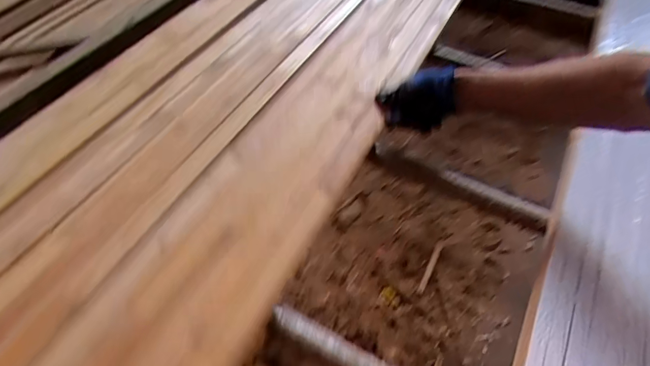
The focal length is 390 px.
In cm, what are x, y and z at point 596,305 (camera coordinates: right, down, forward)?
(30.7, 13.8, 43.7)

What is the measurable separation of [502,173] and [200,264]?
154.6 centimetres

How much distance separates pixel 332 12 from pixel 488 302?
106.6cm

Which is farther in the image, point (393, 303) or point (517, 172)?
point (517, 172)

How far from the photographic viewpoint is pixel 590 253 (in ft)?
1.57

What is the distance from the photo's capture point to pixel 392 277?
1.38 metres

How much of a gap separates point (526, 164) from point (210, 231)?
1623 millimetres

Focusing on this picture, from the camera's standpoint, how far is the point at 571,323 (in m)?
0.42

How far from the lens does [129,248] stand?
479 millimetres

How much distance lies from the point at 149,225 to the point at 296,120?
0.28m

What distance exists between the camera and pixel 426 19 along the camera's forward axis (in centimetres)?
83.1

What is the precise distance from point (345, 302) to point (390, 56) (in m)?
0.87

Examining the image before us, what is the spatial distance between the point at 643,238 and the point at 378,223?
3.414 ft

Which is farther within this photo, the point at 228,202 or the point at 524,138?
the point at 524,138

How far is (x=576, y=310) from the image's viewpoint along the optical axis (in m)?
0.43

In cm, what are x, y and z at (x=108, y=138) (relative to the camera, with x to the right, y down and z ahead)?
(-31.2, -6.5, 55.7)

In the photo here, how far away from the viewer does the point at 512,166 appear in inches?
67.83

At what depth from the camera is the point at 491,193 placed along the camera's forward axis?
0.56 m

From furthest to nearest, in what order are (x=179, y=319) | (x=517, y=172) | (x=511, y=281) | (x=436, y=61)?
(x=517, y=172)
(x=511, y=281)
(x=436, y=61)
(x=179, y=319)

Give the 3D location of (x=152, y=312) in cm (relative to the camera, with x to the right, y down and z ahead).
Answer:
(-19.4, 14.6, 43.6)

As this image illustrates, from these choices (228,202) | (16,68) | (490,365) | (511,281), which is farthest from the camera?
(16,68)

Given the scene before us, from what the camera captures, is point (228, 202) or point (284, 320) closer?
point (284, 320)

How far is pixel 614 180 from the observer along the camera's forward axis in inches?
21.37
